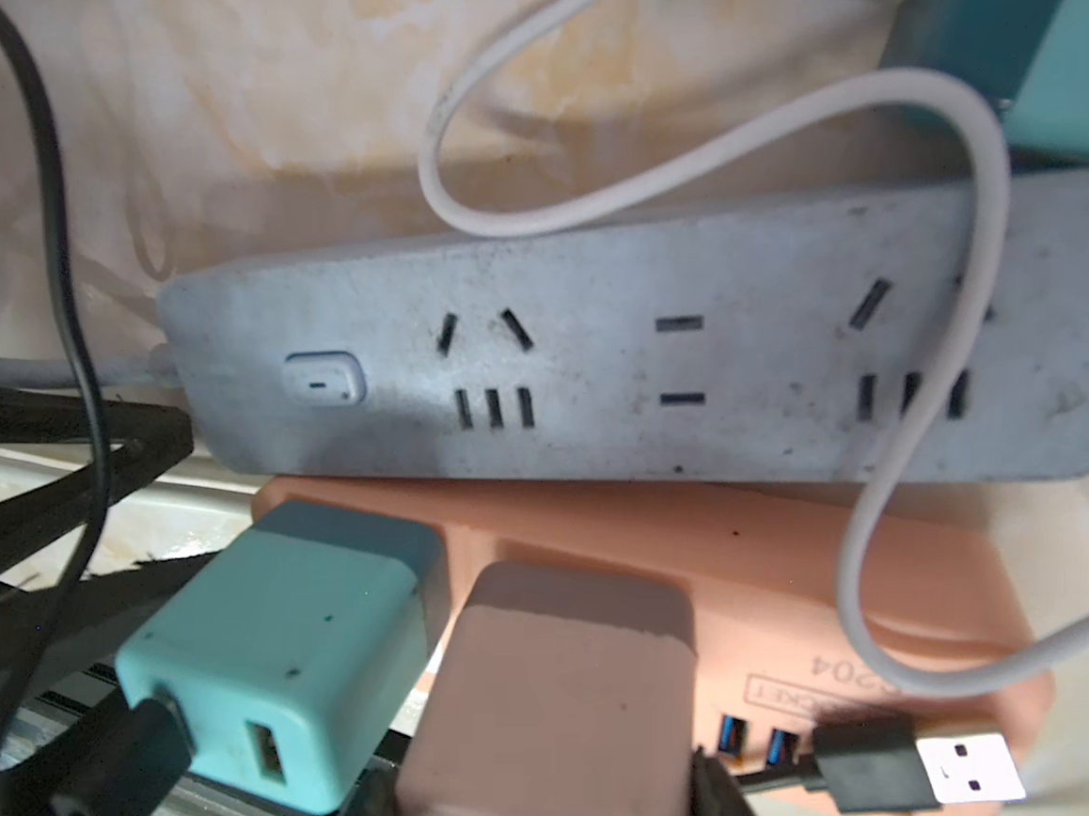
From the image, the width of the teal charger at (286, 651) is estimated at 0.045 m.
